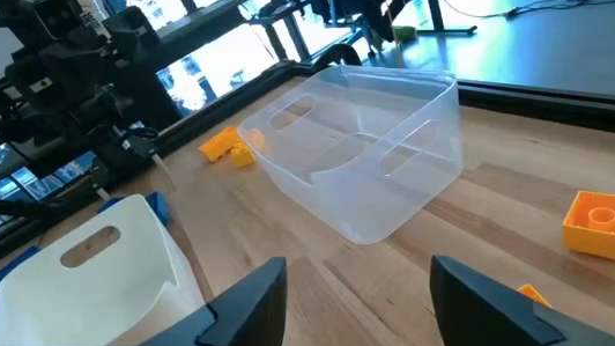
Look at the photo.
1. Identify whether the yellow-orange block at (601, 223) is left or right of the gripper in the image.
Right
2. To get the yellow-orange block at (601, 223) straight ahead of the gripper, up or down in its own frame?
Down
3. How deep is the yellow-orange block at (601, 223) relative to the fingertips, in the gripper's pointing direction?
0.096 metres
